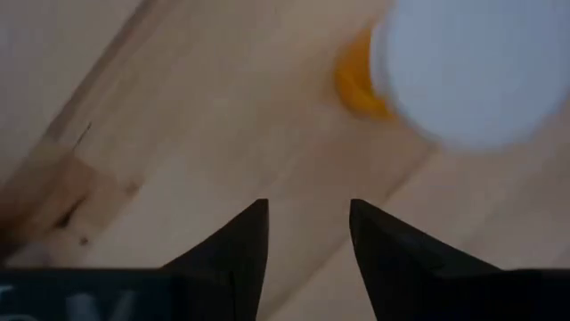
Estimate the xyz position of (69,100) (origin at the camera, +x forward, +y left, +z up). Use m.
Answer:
(0.124, 0.094, 0.027)

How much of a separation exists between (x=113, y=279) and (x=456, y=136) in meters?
0.073

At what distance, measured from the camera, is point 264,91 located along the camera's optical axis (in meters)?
0.131

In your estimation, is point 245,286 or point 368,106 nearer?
point 245,286

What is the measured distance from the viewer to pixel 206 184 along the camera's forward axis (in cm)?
13.9

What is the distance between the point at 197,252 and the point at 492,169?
15.7 centimetres

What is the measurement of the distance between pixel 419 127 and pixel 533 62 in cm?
2.9

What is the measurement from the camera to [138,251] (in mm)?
144

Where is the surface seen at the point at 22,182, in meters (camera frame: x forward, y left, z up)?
(0.130, 0.121, -0.009)

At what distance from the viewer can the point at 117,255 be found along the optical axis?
0.469ft

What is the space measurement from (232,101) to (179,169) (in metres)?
0.041

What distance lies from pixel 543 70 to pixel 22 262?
0.212m

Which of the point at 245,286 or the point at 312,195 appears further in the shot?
the point at 312,195

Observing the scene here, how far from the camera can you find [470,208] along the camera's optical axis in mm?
156

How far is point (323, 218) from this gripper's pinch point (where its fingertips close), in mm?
42

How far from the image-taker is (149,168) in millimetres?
134

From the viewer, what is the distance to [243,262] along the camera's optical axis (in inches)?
2.51

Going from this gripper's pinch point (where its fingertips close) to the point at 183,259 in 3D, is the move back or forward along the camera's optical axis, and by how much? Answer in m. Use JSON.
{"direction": "back", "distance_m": 0.048}

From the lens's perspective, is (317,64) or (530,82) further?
(317,64)

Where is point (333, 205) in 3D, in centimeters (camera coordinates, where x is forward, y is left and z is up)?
(14.8, -2.4, -2.2)

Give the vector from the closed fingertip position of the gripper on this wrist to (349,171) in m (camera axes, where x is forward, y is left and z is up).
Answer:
(0.035, -0.021, 0.015)

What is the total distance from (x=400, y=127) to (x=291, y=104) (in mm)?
55

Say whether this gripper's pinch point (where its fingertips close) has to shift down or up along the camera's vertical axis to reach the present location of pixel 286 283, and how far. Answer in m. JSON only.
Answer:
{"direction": "down", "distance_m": 0.046}

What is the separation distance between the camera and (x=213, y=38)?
0.124m

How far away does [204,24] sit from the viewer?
0.401 feet
